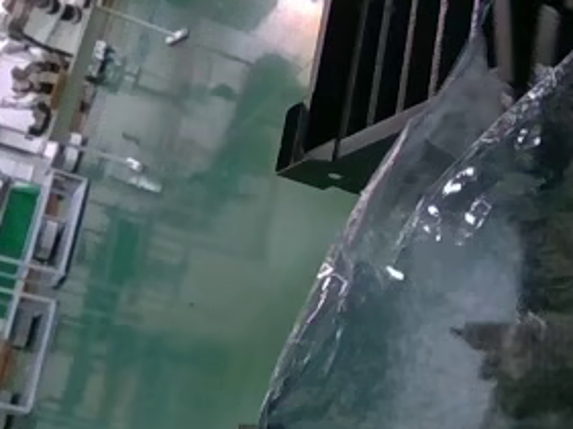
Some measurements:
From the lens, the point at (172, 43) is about 5.34 m away.
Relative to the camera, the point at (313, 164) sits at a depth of 0.59 m.
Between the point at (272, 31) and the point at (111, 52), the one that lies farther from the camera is the point at (111, 52).
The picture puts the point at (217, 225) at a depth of 3.55 m.
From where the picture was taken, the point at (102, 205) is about 5.84 m away.
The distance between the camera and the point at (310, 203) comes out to 2.77 m.
